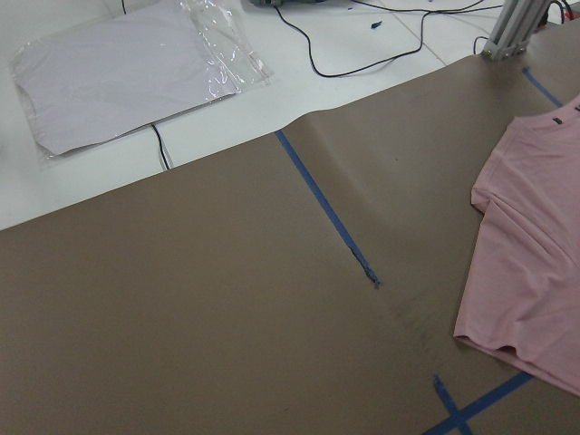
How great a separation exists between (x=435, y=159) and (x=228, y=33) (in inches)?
20.13

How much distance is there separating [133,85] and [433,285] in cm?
60.4

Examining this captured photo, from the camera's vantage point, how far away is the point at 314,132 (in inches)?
22.67

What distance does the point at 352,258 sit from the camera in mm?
481

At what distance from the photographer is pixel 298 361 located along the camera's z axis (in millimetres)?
423

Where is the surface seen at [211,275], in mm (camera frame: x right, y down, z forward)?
(-87, 61, 467)

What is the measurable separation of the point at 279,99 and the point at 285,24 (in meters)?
0.213

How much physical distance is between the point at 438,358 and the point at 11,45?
897 millimetres

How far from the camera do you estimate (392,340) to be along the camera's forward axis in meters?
0.436

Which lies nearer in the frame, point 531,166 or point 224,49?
point 531,166

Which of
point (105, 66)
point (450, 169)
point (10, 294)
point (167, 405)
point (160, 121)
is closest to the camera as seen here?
point (167, 405)

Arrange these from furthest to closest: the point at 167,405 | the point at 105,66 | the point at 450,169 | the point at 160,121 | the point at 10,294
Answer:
1. the point at 105,66
2. the point at 160,121
3. the point at 450,169
4. the point at 10,294
5. the point at 167,405

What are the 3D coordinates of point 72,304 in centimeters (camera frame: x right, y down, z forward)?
(-23.0, 9.0, 44.5)

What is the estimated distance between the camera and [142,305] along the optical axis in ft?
1.467

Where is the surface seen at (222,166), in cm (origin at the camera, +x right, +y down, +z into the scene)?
(-8.8, -6.9, 54.3)

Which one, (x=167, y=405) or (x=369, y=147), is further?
(x=369, y=147)

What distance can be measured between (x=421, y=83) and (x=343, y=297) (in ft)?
1.203

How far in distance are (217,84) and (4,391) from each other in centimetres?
56.5

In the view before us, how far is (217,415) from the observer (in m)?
0.395

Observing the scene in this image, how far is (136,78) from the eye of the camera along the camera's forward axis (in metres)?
0.755

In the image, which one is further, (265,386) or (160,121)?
(160,121)

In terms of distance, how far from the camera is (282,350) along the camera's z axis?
16.83 inches

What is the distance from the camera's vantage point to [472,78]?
0.643 m
